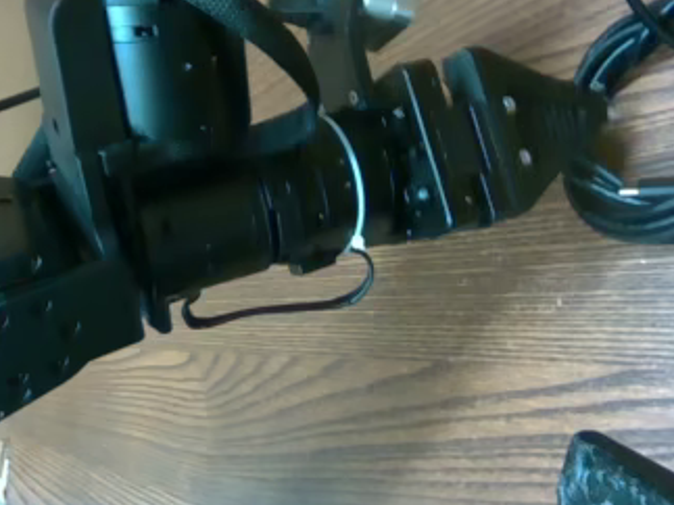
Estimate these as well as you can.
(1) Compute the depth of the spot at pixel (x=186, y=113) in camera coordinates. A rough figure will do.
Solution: 21 centimeters
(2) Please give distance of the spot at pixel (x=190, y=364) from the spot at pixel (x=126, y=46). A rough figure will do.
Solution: 41 centimeters
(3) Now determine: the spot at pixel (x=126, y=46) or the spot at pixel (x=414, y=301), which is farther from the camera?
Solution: the spot at pixel (x=414, y=301)
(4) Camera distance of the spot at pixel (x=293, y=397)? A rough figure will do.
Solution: 47 centimeters
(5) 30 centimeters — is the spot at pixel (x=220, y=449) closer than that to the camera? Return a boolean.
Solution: false
